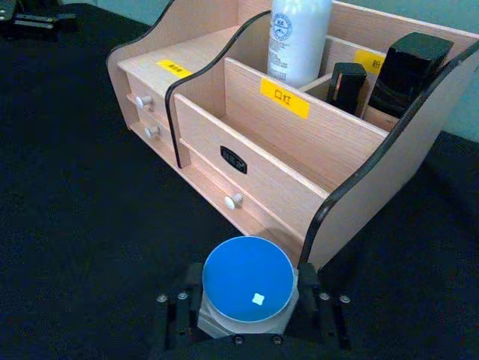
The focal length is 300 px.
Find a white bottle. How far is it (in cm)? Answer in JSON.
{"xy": [300, 22], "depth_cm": 20.8}
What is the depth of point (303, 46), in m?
0.220
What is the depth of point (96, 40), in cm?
58.5
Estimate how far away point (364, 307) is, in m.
0.210
